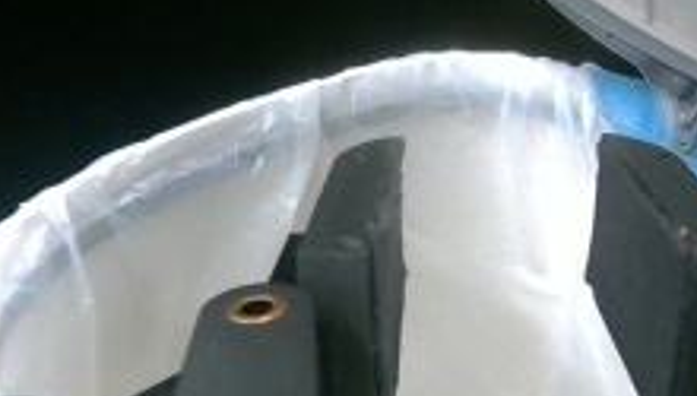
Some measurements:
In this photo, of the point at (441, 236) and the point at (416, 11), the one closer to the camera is the point at (441, 236).
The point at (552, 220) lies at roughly 24.3 cm from the camera.
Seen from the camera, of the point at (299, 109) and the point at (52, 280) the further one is the point at (299, 109).
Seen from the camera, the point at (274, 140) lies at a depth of 20.4 cm.
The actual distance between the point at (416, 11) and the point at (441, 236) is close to 49.7 cm.
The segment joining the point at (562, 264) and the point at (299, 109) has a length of 11.8 cm.
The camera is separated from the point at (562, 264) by 25.5 cm.
